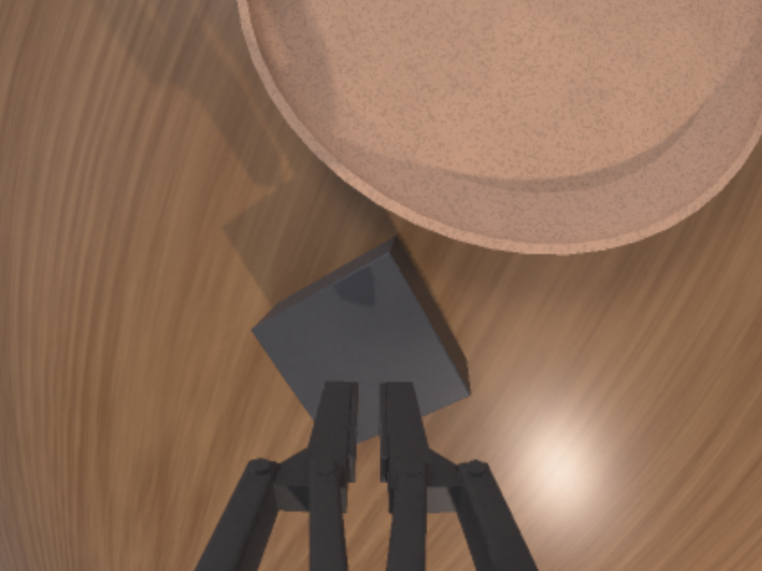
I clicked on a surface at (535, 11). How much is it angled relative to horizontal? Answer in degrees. roughly 0 deg
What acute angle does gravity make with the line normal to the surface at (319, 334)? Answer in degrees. roughly 0 deg
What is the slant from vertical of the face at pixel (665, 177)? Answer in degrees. roughly 56 deg
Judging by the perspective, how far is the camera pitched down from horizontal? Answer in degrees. roughly 72 deg
